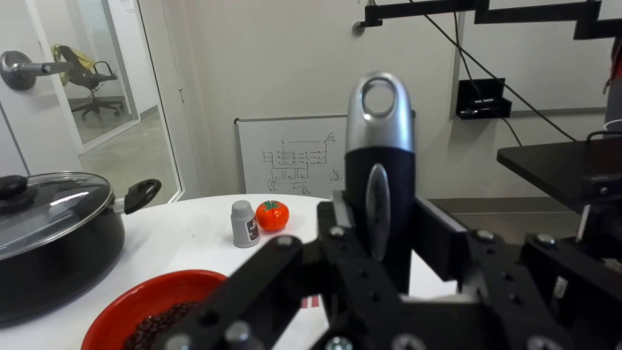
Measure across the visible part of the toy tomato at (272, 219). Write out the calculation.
True size ≈ 5.2 cm
Opposite edges: (272, 201), (272, 230)
Size in the image = 230 - 201 = 29 px
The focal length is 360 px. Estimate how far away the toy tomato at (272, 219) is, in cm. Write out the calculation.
Depth = focal length · true size / size in the image = 360 · 5.2 / 29 = 64.6 cm
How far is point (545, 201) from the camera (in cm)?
216.9
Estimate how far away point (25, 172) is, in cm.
80.2
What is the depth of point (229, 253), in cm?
58.2
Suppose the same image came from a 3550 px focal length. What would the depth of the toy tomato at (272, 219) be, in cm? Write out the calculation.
Depth = focal length · true size / size in the image = 3550 · 5.2 / 29 = 636.6 cm
